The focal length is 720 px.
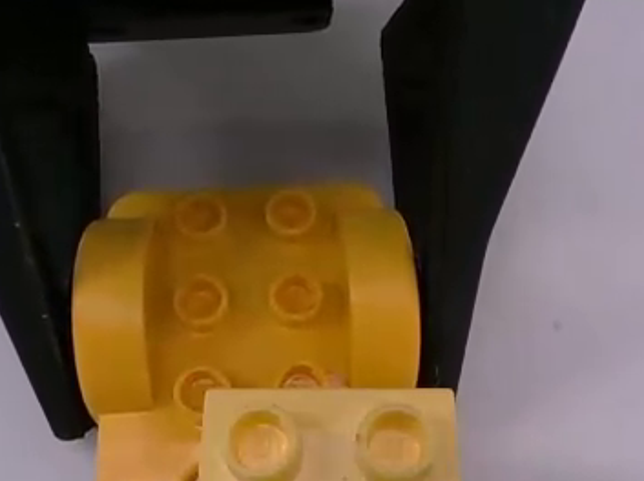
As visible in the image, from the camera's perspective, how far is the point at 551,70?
10.2cm

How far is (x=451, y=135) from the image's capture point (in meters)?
0.104

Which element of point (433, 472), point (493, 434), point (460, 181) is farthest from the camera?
point (493, 434)

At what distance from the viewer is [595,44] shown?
0.578 ft

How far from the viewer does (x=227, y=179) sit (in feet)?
0.516

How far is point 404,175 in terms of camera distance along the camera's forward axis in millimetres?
132

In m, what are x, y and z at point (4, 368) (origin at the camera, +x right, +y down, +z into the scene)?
(-0.062, 0.025, 0.137)

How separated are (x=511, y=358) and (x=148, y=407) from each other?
0.072 meters

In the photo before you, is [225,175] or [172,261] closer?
[172,261]

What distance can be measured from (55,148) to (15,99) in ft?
0.053

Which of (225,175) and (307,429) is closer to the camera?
(307,429)

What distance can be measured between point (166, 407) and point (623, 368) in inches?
3.57

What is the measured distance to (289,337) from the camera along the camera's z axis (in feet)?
0.397

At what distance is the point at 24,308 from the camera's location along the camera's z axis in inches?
4.32

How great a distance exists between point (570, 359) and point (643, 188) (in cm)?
4.5

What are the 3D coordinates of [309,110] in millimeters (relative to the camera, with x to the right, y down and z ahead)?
(-3, -29, 165)

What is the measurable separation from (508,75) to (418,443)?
0.169 feet

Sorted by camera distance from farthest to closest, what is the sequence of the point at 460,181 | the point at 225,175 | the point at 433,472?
1. the point at 225,175
2. the point at 460,181
3. the point at 433,472

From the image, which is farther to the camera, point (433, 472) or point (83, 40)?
point (83, 40)

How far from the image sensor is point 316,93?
0.167 metres

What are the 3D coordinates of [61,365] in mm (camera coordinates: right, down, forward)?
(-42, 20, 114)

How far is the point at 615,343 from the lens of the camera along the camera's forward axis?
0.145 metres

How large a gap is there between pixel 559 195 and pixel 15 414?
121mm
